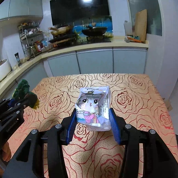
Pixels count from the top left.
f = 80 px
From the camera's point of view, is the point at (x=108, y=160) or the cat-picture packet at (x=92, y=106) farther away?

The point at (x=108, y=160)

From the camera's point of view, is the point at (x=94, y=67) or the rose-patterned bench at (x=142, y=96) farther away?

The point at (x=94, y=67)

From the camera's point of view, is the point at (x=147, y=46) or the point at (x=114, y=85) farther away?

The point at (x=147, y=46)

From the camera's point of view, is the point at (x=119, y=68) or the point at (x=155, y=44) farther away?

The point at (x=119, y=68)

